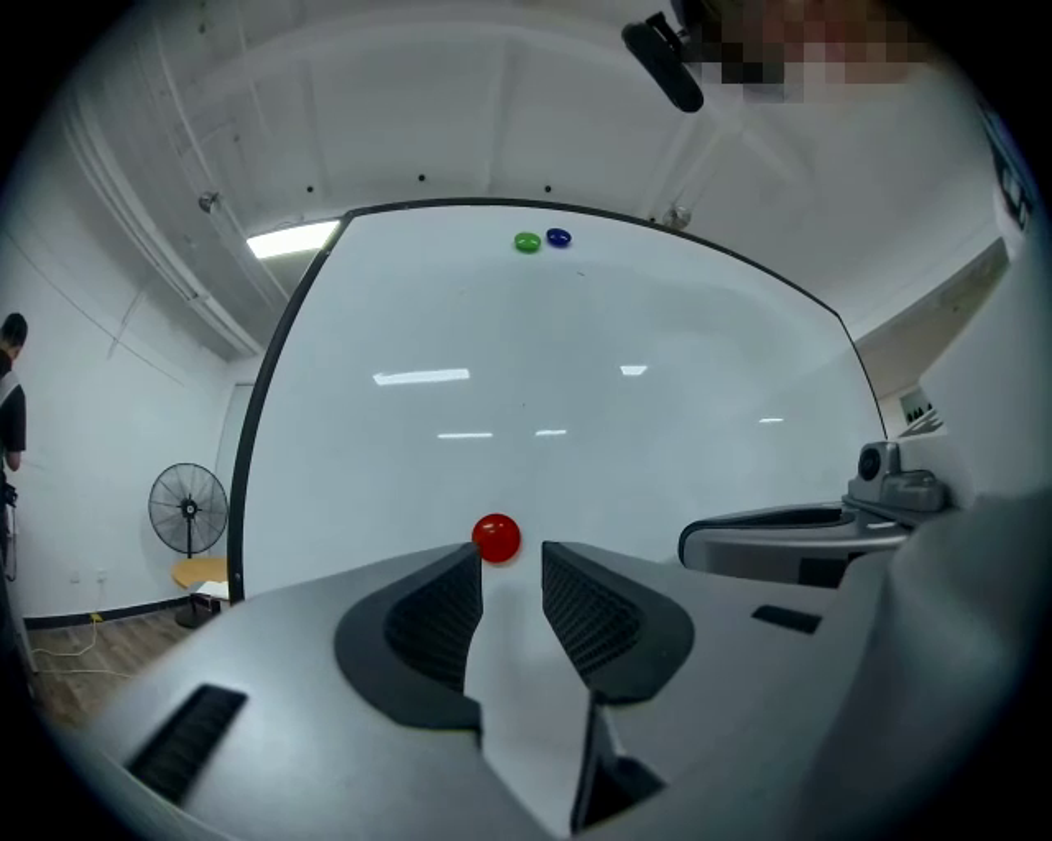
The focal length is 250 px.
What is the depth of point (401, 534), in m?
0.142
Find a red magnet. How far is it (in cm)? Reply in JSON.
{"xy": [498, 539], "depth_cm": 13.9}
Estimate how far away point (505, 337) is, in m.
0.197
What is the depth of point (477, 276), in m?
0.217
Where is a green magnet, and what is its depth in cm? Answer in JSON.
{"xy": [528, 243], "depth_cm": 23.2}
